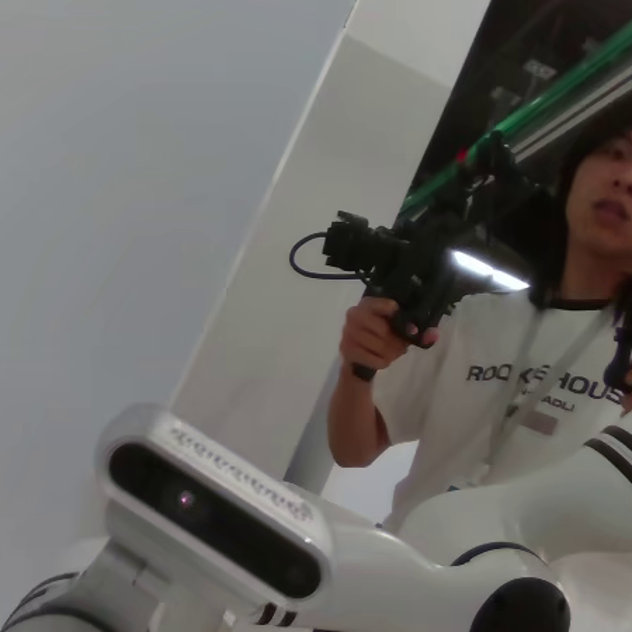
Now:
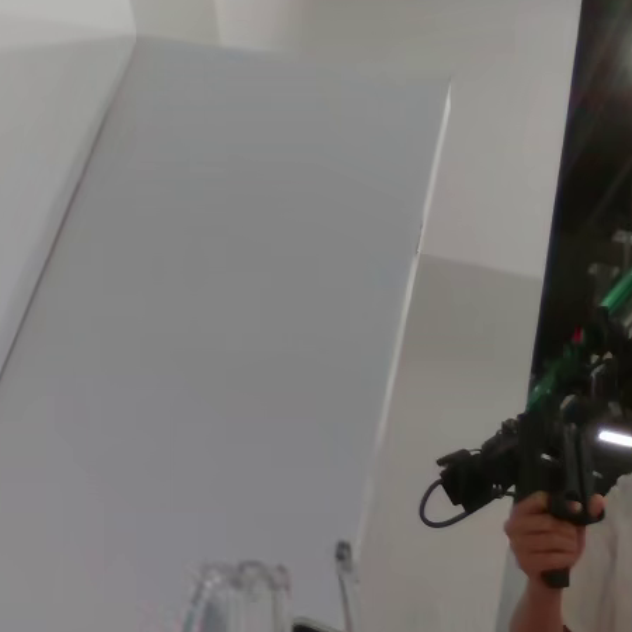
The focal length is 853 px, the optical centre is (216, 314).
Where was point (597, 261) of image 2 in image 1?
[502, 86]
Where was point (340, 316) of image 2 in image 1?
[251, 78]
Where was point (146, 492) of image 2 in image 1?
[11, 218]
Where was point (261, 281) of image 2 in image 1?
[176, 19]
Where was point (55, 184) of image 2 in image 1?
out of view
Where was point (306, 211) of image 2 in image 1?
out of view
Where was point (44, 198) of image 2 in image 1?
out of view
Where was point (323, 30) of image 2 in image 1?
out of view
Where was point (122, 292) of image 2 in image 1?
out of view
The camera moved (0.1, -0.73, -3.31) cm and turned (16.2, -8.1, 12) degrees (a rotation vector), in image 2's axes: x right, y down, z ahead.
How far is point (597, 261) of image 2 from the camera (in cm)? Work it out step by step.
In image 1: (502, 86)
Lens distortion: small
With the camera's turn undone = (502, 86) rotated by (-16.2, 8.1, -12) degrees = (597, 258)
Parallax in y = 258 - 261 = -3 px, too small to triangulate
Depth by eye ~ 488.3 cm
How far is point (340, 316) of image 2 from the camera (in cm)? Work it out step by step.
In image 1: (251, 78)
Lens distortion: small
With the camera's turn undone = (251, 78) rotated by (-16.2, 8.1, -12) degrees = (346, 308)
Parallax in y = 308 - 316 = -8 px, too small to triangulate
Depth by eye ~ 88.8 cm
